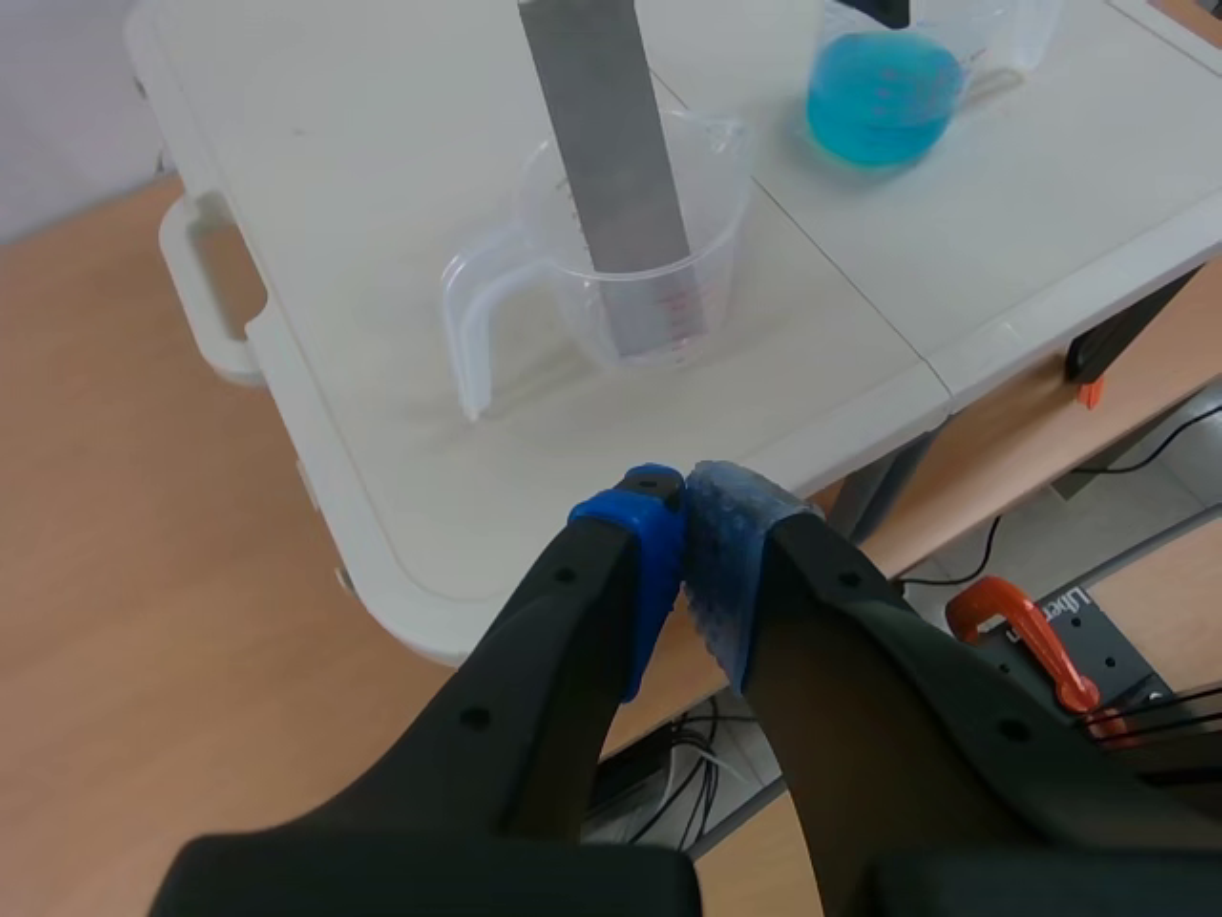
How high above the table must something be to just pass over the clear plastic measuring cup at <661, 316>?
8.4 centimeters
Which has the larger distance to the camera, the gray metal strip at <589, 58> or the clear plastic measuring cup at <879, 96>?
the clear plastic measuring cup
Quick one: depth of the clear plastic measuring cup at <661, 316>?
30.5 centimeters
